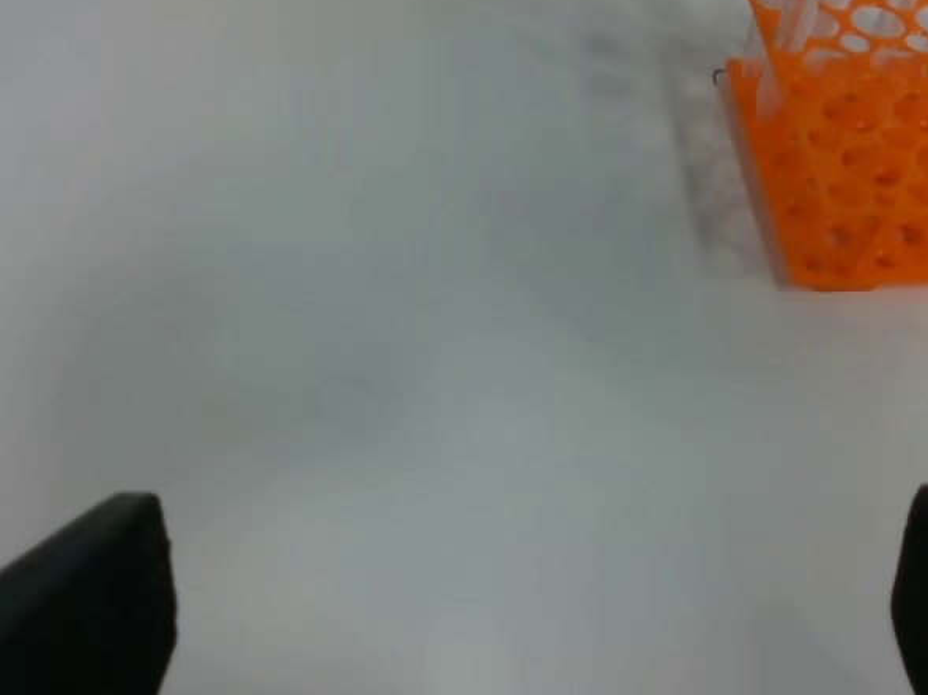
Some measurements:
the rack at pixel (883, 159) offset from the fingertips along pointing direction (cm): 18.7
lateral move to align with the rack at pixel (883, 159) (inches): right 4.4
